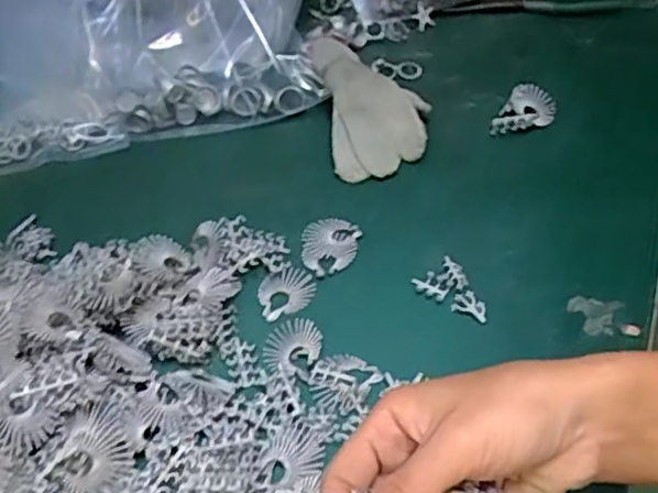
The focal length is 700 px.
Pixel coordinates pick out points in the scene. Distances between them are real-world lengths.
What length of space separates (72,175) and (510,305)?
40.1 cm

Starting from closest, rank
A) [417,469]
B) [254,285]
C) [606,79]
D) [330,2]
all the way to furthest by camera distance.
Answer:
[417,469] → [254,285] → [606,79] → [330,2]

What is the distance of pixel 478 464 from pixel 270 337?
0.243 meters

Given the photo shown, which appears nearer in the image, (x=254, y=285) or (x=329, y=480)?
(x=329, y=480)

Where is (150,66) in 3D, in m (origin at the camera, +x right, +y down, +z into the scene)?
(-0.163, -0.164, 0.637)

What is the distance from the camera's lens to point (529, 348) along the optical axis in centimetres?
46.5

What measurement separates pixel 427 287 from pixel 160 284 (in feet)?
0.623

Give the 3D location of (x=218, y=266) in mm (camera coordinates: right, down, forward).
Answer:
(-80, 15, 507)

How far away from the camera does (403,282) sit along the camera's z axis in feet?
1.645

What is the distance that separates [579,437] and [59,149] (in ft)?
1.751

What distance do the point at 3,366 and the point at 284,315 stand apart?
18.1 cm

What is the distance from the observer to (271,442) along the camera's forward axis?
1.385 feet

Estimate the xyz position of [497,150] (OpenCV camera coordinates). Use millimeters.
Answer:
(143, -82, 594)

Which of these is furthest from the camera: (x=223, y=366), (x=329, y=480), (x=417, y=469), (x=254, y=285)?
(x=254, y=285)

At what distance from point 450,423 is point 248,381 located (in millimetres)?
219

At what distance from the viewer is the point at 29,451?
40.8cm

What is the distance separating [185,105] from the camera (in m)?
0.650

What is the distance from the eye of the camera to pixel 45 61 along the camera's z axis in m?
0.653

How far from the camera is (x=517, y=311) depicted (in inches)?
18.70

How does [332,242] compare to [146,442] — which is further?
[332,242]

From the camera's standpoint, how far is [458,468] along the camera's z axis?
0.839 ft

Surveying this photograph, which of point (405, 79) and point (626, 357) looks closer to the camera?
point (626, 357)

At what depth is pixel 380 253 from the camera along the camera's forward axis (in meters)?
0.522
